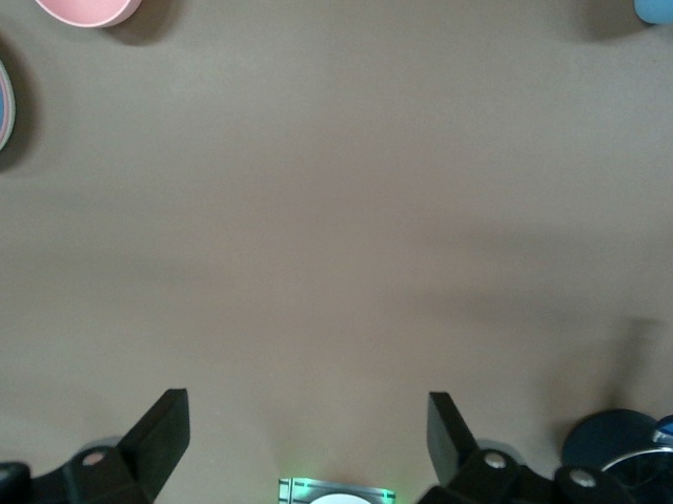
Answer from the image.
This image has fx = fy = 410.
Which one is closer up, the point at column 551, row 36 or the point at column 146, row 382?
the point at column 551, row 36
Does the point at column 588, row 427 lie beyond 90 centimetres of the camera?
no
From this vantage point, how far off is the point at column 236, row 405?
63.9 centimetres
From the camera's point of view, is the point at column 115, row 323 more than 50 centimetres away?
yes
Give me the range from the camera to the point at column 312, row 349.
60.0 centimetres
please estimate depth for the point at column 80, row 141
53.6 centimetres
